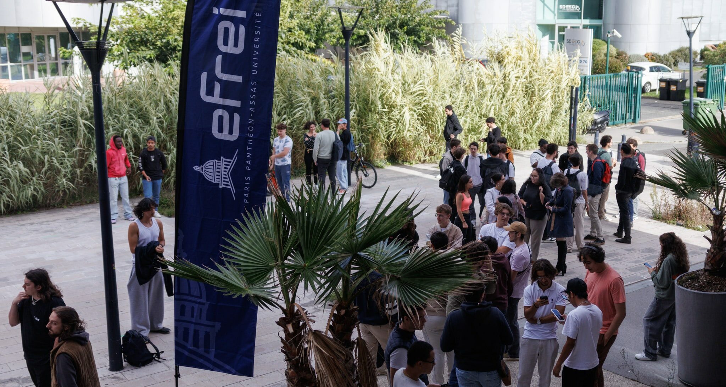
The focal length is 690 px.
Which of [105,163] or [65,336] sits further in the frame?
[105,163]

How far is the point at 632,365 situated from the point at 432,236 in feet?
8.57

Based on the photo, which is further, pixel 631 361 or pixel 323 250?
pixel 631 361

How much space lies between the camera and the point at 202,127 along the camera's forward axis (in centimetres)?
595

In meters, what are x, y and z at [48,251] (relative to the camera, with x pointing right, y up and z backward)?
(-5.39, -0.99, -11.80)

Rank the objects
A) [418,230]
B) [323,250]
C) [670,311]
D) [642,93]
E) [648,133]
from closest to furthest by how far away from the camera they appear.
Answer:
[323,250]
[670,311]
[418,230]
[648,133]
[642,93]

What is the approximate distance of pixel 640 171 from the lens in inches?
416

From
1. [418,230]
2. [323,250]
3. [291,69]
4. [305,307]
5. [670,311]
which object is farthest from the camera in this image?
[291,69]

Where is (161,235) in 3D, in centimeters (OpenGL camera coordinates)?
(-237, -49, -810)

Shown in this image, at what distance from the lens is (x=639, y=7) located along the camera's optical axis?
152 ft

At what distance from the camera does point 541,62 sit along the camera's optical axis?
70.3ft

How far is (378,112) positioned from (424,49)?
1935 cm

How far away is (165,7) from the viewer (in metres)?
23.0

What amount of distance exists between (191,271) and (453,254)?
1.87 meters

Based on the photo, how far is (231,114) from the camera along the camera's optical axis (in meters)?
5.89

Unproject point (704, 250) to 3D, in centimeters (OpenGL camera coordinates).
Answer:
(576, -96, -1161)

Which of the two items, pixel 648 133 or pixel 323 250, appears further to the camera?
pixel 648 133

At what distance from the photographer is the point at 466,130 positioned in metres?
20.2

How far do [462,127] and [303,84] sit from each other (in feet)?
14.1

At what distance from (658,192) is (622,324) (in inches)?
301

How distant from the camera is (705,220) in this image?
13180 mm

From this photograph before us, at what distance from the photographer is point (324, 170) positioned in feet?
48.6

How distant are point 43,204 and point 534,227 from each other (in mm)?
10768
